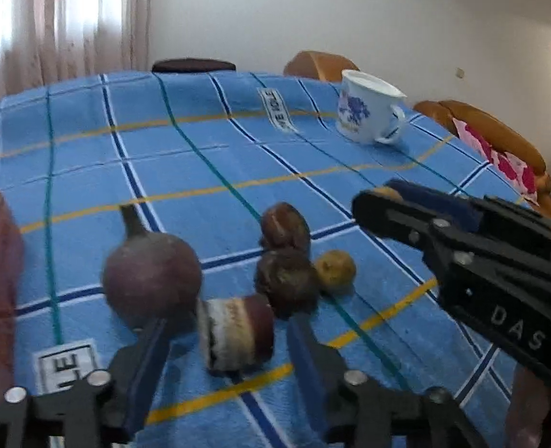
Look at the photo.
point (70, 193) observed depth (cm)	20
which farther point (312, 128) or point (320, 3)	point (320, 3)
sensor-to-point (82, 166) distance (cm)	24
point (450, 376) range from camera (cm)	14
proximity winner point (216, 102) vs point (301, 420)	point (301, 420)
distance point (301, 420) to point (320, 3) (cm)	265
